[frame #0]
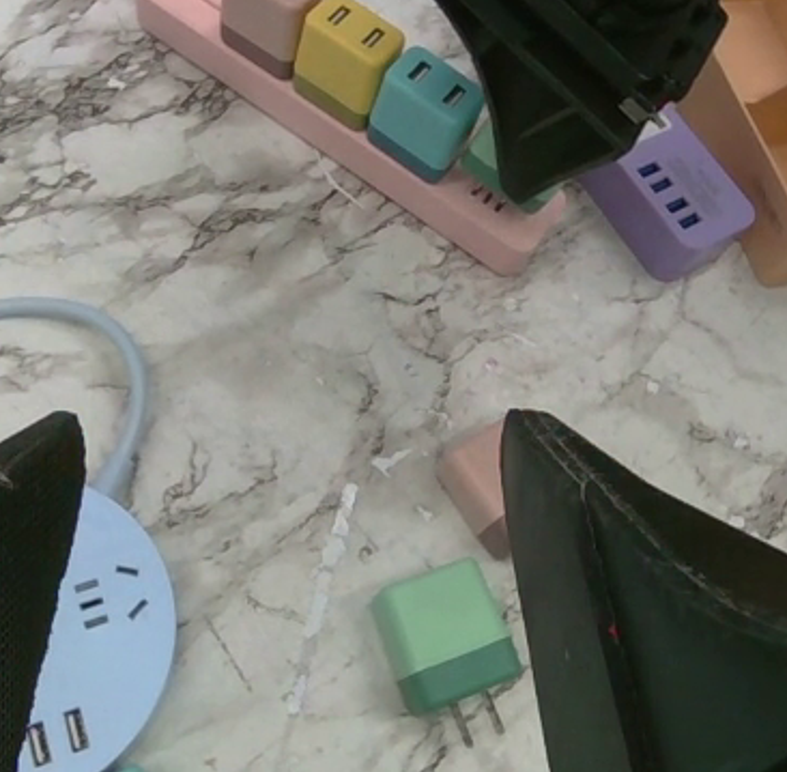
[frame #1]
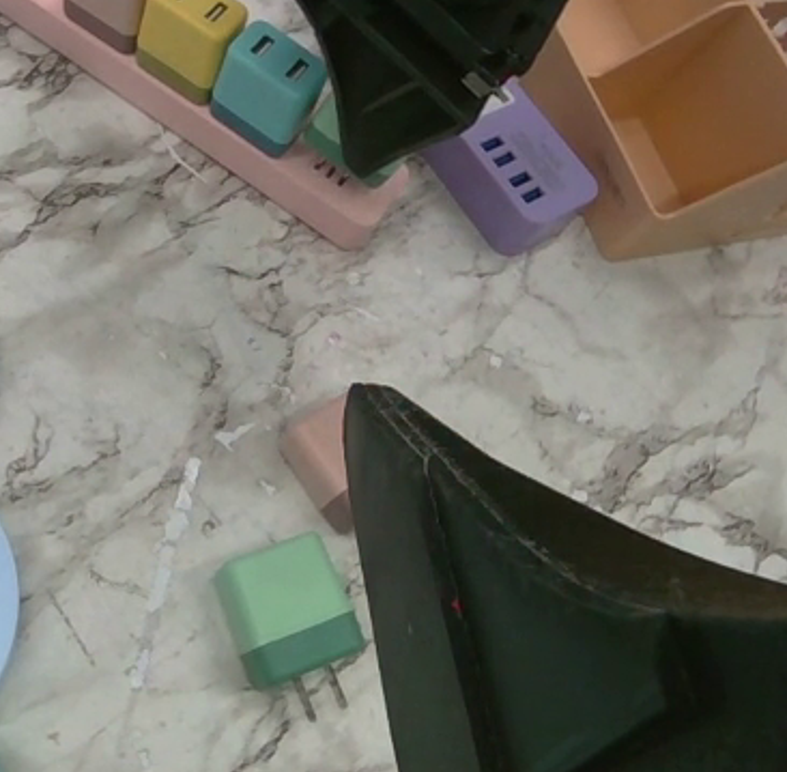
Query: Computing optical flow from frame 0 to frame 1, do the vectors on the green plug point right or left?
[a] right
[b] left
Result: b
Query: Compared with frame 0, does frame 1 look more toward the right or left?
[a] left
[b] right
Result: b
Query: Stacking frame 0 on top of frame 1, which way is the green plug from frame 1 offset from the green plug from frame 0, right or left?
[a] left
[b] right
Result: a
